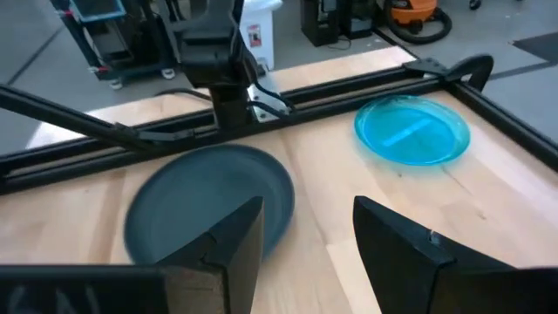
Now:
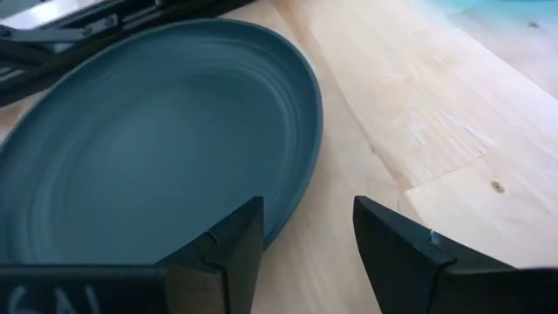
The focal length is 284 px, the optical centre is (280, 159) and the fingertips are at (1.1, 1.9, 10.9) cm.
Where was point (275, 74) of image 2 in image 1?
[274, 179]
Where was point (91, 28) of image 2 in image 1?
[177, 135]
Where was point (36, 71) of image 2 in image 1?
[142, 153]
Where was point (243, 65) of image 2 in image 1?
[260, 174]
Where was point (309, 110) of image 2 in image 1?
[289, 202]
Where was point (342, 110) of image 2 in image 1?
[305, 204]
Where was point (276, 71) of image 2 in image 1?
[276, 180]
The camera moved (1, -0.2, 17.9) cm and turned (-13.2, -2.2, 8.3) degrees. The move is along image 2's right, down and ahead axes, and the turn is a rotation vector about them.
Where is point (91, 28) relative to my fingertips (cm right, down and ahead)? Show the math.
Same point in image 1: (177, 135)
Lens distortion: small
Corrected for the turn = (177, 135) rotated by (13.2, 2.2, -8.3) degrees = (178, 83)
Shift in x = 178 - 91 = 87 px
Pixels from centre = 178 - 280 = -102 px
Depth = (focal length × move right - pixels from centre × move ahead) / shift = (284 × 1 - (-102) × 17.9) / 87 = (284 - (-1825.8)) / 87 = 2109.8 / 87 = 24.3 cm
Right of the camera ≈ -16.4 cm
Down from the camera ≈ -11.4 cm
From the fingertips = (right, down, depth) - fingertips = (-16.4, -11.4, 24.3) - (1.1, 1.9, 10.9) = (-17.5, -13.3, 13.4) cm
Is that point where the fingertips would close? no
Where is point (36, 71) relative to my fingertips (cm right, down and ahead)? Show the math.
Same point in image 1: (142, 153)
Lens distortion: small
Corrected for the turn = (142, 153) rotated by (13.2, 2.2, -8.3) degrees = (148, 107)
Shift in x = 148 - 36 = 112 px
Pixels from centre = 148 - 280 = -132 px
Depth = (focal length × move right - pixels from centre × move ahead) / shift = (284 × 1 - (-132) × 17.9) / 112 = (284 - (-2362.8)) / 112 = 2646.8 / 112 = 23.6 cm
Right of the camera ≈ -20.6 cm
Down from the camera ≈ -7.4 cm
From the fingertips = (right, down, depth) - fingertips = (-20.6, -7.4, 23.6) - (1.1, 1.9, 10.9) = (-21.7, -9.3, 12.7) cm
Is that point where the fingertips would close? no
